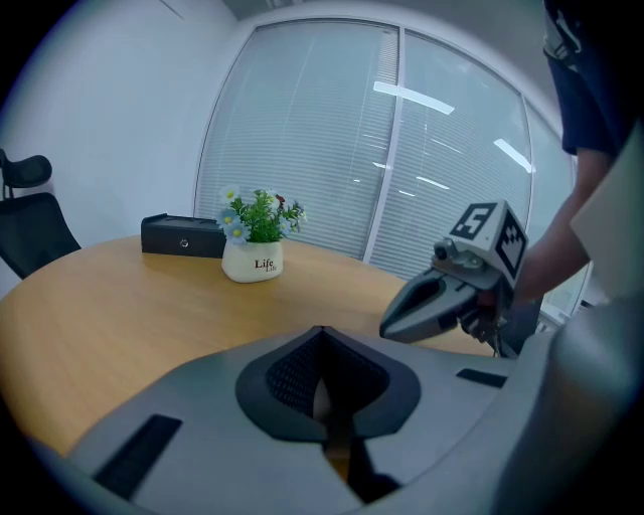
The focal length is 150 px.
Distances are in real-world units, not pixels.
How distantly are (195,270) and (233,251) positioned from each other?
0.108m

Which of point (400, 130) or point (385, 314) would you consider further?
point (400, 130)

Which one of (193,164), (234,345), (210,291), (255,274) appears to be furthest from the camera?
(193,164)

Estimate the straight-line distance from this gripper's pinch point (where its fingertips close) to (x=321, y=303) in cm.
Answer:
16.3

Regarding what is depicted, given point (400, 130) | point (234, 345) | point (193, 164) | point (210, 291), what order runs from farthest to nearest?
point (193, 164)
point (400, 130)
point (210, 291)
point (234, 345)

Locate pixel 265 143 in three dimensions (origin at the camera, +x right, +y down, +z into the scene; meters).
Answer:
(-0.316, -0.624, 0.704)

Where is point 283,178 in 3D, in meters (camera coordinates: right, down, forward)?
(-0.203, -0.403, 0.733)

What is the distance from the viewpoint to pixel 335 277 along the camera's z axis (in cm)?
40.1

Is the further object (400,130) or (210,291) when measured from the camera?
(400,130)

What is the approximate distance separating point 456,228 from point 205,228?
47.6cm

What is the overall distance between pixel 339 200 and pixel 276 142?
482mm

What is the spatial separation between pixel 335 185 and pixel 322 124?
34.7 cm

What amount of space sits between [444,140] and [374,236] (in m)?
0.661

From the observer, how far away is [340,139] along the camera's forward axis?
2.125 feet

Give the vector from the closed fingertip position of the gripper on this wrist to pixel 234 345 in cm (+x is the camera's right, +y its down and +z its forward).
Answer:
(-10.6, 4.9, 3.3)

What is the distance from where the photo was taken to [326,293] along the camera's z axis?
0.307 meters

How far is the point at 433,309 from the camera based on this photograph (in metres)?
0.125

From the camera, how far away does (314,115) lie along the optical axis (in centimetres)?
63.3

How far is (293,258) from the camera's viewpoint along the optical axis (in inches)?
18.72

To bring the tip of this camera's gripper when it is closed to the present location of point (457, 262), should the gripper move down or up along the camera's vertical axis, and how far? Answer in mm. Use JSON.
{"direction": "up", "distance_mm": 46}

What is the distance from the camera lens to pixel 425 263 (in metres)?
0.710

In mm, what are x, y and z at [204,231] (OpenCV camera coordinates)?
(-276, -55, 304)

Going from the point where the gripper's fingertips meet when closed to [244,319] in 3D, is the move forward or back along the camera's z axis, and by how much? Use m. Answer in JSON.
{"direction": "forward", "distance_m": 0.076}

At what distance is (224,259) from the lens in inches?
10.46

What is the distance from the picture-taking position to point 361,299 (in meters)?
0.311

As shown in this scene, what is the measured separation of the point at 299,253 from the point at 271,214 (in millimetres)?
284
